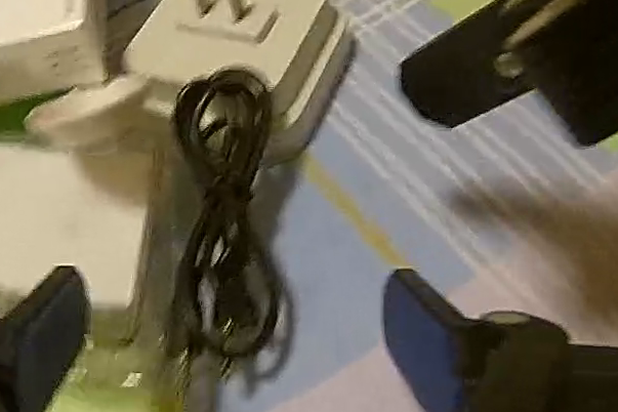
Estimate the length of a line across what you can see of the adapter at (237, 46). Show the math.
True span ~ 6.3 cm
Edge pixels: (154, 10), (334, 88)
Apparent span = sqrt((334 - 154)**2 + (88 - 10)**2) = 196 px
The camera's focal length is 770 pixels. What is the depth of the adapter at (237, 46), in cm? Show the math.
Depth = focal length * true span / apparent span = 770 * 6.3 / 196 = 24.8 cm
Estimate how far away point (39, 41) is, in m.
0.21
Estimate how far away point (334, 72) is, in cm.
24.4
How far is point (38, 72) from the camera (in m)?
0.22
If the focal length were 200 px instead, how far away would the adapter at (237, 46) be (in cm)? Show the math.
Depth = focal length * true span / apparent span = 200 * 6.3 / 196 = 6.4 cm
